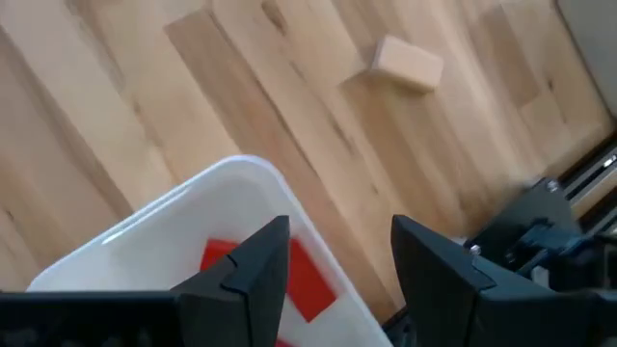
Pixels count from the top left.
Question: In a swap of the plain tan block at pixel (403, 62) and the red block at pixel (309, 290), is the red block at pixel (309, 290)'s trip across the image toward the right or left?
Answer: right

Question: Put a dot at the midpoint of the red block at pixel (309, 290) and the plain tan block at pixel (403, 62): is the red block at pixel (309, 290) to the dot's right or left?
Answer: left

